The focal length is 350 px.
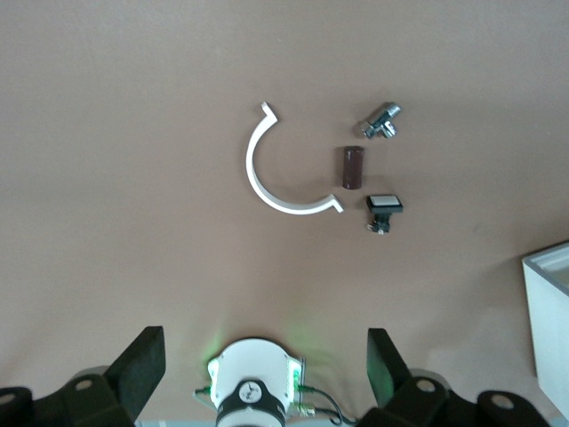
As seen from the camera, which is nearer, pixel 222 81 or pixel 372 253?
pixel 222 81

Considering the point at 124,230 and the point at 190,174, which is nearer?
the point at 190,174

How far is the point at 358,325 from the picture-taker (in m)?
0.670

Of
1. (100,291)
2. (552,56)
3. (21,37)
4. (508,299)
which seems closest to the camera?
(21,37)

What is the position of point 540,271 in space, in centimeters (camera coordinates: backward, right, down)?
(-56.9, 42.1, 9.1)

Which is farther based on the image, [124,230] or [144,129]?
[124,230]

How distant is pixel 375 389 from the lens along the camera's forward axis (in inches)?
5.38

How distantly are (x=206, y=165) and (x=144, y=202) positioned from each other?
11.9 centimetres

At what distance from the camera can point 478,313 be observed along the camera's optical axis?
2.194 ft

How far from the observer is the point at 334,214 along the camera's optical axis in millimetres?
566

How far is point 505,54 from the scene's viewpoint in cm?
47.1

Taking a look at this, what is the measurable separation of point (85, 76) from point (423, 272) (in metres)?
0.618

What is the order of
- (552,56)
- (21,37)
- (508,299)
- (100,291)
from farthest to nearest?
(508,299)
(100,291)
(552,56)
(21,37)

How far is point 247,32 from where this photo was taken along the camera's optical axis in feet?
1.469

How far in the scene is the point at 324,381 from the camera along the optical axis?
73.5 cm

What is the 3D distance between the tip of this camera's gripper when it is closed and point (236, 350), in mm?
540

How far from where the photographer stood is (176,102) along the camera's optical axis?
1.581 feet

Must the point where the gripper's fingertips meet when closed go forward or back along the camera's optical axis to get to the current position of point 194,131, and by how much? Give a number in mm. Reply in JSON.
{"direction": "forward", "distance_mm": 335}

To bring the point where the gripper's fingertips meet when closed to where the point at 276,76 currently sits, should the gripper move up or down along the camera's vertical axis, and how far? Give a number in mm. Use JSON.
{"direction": "up", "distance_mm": 256}

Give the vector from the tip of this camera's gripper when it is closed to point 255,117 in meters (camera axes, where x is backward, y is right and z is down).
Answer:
(-0.331, -0.035, -0.205)

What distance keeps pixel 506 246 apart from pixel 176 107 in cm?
59.6

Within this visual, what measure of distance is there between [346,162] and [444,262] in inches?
10.75

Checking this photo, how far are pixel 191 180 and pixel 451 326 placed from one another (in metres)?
0.568

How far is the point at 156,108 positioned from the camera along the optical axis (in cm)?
48.4

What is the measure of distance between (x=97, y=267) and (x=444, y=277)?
0.619 metres

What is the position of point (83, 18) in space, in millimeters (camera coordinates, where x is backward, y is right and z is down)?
(-434, -259, -253)

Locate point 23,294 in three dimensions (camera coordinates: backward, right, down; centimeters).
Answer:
(-61.2, -47.3, 13.7)
